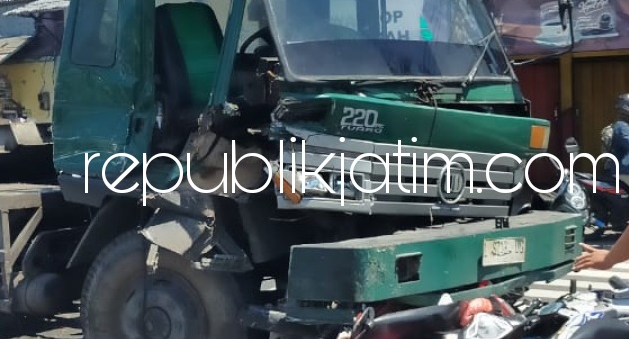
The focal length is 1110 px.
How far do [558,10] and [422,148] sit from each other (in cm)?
194

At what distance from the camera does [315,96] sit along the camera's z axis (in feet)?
17.9

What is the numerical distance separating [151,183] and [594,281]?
227 inches

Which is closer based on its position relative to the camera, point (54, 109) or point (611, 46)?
point (54, 109)

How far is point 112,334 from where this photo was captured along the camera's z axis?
623cm

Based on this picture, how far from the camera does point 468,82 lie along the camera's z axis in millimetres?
6310

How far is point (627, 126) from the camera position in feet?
37.9

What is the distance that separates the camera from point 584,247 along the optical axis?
216 inches

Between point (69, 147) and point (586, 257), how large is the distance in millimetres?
3331

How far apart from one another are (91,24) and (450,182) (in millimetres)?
2328

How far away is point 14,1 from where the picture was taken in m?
27.2

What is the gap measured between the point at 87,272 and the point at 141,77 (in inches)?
47.9

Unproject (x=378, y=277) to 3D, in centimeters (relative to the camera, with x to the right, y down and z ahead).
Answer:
(29, 49, 505)

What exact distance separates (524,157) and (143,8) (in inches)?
90.9

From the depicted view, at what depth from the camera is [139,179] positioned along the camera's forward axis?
620 cm

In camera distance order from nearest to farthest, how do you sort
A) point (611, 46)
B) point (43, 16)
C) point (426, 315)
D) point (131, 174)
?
point (426, 315)
point (131, 174)
point (43, 16)
point (611, 46)

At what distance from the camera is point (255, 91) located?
18.6 ft

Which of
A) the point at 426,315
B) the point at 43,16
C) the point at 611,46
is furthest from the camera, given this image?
the point at 611,46

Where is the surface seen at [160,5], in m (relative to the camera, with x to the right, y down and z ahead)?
(-0.87, -0.93, 6.34)

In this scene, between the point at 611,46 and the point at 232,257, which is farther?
the point at 611,46

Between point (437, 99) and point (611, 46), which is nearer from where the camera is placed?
point (437, 99)

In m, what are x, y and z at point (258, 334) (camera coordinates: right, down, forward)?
(-0.30, 0.89, 5.97)

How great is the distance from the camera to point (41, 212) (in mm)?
6953
